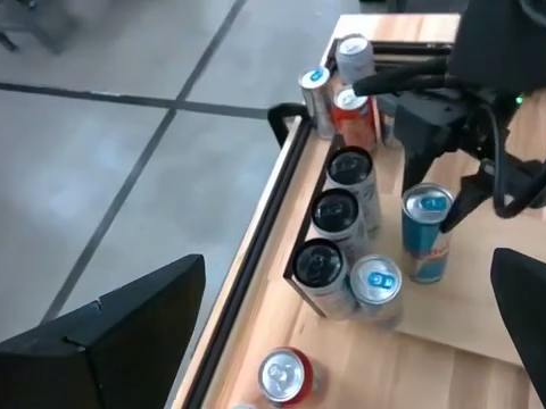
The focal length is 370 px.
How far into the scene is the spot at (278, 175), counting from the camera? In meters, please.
Close to 0.692 meters.

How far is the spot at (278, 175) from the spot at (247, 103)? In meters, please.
Around 1.520 meters, point to point.

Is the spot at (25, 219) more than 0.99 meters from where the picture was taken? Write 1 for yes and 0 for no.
1

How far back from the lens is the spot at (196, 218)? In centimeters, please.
Looks like 181.0 centimeters.

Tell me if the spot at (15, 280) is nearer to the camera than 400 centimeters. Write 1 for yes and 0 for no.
1

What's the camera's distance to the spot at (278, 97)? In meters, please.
I'd say 2.067 meters.

